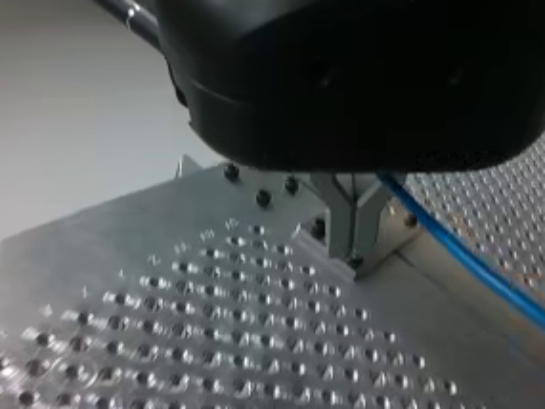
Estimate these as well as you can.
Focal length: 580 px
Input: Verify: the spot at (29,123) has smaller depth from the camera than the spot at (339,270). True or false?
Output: false
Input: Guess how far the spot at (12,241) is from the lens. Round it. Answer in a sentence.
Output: From the lens, the spot at (12,241) is about 29 cm away.
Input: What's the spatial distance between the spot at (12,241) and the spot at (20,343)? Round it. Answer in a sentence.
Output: In the real scene, the spot at (12,241) and the spot at (20,343) are separated by 6 cm, point to point.
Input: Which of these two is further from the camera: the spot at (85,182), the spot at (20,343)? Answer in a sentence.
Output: Measured from the camera, the farther of the spot at (85,182) and the spot at (20,343) is the spot at (85,182).
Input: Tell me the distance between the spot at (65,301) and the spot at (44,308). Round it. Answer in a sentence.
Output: distance from the spot at (65,301) to the spot at (44,308) is roughly 1 cm
